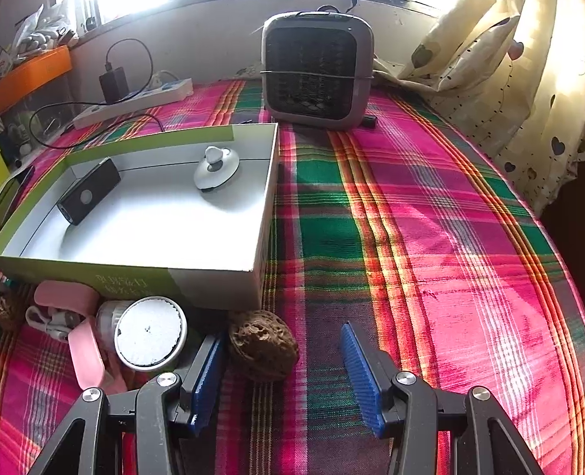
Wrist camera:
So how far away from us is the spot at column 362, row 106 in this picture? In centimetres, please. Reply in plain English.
The z-distance from the camera to the spot at column 362, row 106 is 24.4 cm.
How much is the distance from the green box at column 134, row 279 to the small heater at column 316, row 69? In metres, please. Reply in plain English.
A string stretched from the green box at column 134, row 279 to the small heater at column 316, row 69 would measure 0.242 m.
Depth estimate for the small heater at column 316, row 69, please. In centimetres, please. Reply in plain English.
From where the picture was taken, the small heater at column 316, row 69 is about 22.7 cm away.
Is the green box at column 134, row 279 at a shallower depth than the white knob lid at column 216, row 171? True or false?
true
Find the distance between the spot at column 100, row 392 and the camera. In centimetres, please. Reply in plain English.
Relative to the camera, the spot at column 100, row 392 sits at a depth of 5.8 cm.
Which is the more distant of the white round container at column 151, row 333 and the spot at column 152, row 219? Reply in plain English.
When the white round container at column 151, row 333 and the spot at column 152, row 219 are compared by camera distance, the farther is the spot at column 152, row 219.
